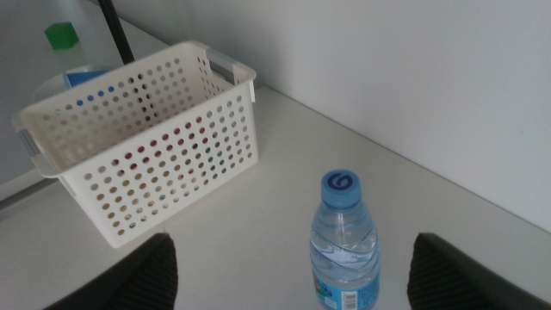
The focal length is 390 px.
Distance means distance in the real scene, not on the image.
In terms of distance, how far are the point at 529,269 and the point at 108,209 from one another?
45.5cm

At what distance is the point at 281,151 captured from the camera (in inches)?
23.54

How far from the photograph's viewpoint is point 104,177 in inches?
16.77

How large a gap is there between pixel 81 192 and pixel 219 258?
0.551ft

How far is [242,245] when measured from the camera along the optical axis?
470 mm

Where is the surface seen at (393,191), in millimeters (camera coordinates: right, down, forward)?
(151, 48, 499)

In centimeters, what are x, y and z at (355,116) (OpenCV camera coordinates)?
(12.8, -5.9, 61.5)

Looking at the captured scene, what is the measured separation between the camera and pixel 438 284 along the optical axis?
0.330 feet

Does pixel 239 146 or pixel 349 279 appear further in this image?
pixel 239 146

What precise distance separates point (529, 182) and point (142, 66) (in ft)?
1.738

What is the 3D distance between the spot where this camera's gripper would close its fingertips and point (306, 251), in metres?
0.341

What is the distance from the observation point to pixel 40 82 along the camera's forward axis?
0.831m

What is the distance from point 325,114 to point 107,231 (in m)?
0.393

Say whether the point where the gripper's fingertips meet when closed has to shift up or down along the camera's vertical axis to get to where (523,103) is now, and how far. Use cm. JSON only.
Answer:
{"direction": "up", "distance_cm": 8.3}

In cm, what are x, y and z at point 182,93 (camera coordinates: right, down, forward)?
(-15.3, -10.1, 64.7)

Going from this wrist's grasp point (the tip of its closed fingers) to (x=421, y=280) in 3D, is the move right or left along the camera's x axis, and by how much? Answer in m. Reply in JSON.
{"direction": "right", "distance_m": 0.035}

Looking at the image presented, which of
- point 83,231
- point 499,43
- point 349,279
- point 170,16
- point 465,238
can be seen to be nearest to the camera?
point 349,279

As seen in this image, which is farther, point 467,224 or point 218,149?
point 218,149

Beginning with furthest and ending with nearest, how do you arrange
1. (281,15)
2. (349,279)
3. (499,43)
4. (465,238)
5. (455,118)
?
(281,15) > (455,118) > (465,238) > (499,43) > (349,279)

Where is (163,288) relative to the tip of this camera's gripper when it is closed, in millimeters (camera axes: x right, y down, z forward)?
(-36, 4, -14)

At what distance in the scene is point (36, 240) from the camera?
0.526 m

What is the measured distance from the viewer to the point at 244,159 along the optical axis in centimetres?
55.9

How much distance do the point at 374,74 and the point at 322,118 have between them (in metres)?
0.131

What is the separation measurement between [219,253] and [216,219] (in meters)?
0.056

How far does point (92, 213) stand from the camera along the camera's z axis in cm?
43.2

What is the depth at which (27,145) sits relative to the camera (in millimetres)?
418
